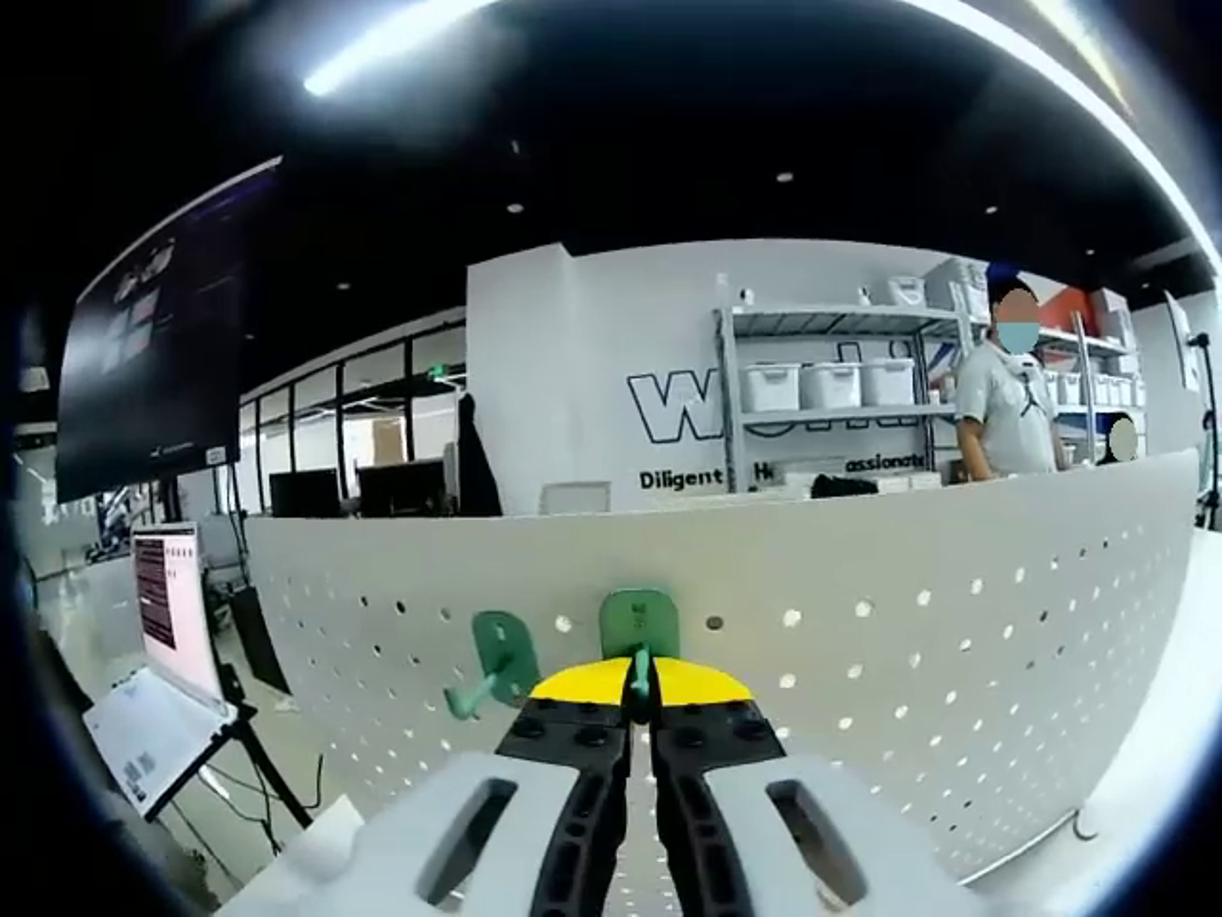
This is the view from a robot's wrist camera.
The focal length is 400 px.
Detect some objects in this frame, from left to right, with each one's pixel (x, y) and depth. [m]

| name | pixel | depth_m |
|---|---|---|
| black computer monitor | [312, 493] | 1.942 |
| black computer monitor | [417, 488] | 2.846 |
| grey metal shelf | [772, 321] | 2.136 |
| white storage bin | [776, 386] | 1.941 |
| white storage bin | [823, 384] | 1.954 |
| white storage bin | [890, 381] | 1.881 |
| white storage bin | [896, 291] | 1.896 |

